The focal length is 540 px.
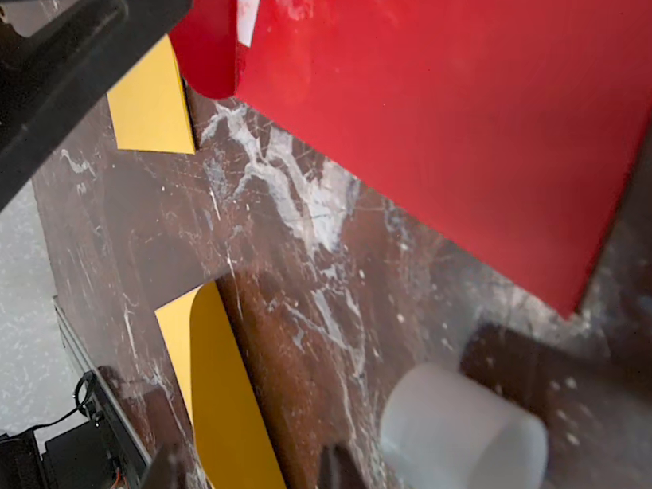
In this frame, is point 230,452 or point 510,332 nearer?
point 510,332

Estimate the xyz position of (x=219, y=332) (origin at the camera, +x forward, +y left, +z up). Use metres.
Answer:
(0.222, 0.045, -0.032)

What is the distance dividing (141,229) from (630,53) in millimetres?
273

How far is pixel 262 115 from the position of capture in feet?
0.542

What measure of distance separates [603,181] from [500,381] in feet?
0.159

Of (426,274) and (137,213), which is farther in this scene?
(137,213)

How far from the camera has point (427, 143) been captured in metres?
0.115

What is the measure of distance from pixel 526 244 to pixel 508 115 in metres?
0.022

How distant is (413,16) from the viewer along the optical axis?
106 millimetres

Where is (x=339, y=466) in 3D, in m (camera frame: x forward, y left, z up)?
(0.090, -0.001, -0.031)

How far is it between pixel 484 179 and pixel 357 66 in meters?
0.038

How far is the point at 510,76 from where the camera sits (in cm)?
9.6

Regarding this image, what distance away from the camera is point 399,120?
0.389 feet

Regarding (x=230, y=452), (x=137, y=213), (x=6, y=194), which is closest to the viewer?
(x=6, y=194)

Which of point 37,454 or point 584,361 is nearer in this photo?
point 584,361

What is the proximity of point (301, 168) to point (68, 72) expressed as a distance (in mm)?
69

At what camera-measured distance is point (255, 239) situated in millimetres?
193

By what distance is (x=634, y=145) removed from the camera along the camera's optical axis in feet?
0.282

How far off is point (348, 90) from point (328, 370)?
0.087 metres

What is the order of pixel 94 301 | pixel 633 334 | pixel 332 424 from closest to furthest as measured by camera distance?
pixel 633 334 < pixel 332 424 < pixel 94 301

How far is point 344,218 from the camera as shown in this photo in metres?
0.147

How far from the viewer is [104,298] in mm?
451

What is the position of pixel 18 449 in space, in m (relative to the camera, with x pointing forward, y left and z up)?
(0.495, 0.288, -0.176)
